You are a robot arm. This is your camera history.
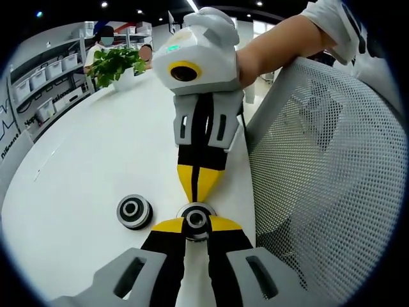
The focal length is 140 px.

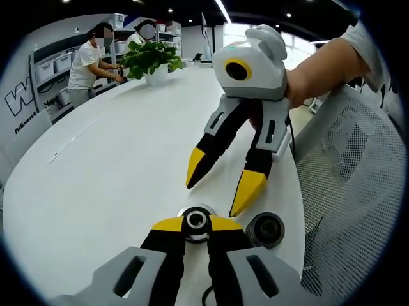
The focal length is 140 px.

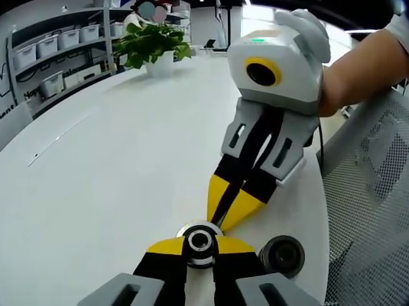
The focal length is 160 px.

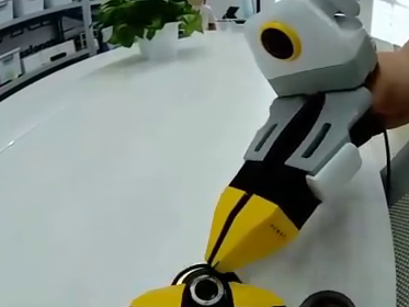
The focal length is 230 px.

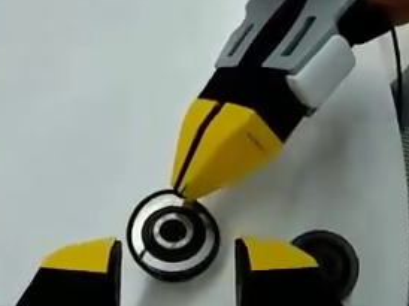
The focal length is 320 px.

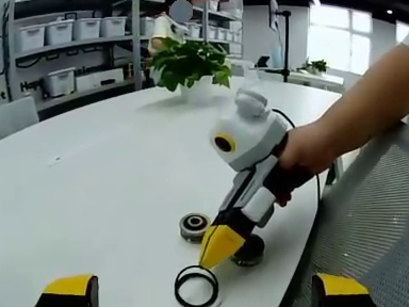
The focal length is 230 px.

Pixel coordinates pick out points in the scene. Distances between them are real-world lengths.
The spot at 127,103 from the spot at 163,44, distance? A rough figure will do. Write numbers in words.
Thirteen inches.

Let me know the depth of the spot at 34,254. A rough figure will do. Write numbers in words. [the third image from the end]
Six inches.

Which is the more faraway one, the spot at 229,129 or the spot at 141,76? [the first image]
The spot at 141,76.

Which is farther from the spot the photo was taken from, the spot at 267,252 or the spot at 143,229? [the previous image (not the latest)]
The spot at 143,229.

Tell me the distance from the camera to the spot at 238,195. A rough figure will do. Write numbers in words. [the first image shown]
Six inches.

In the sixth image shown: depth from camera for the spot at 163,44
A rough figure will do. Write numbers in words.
Thirty-seven inches.

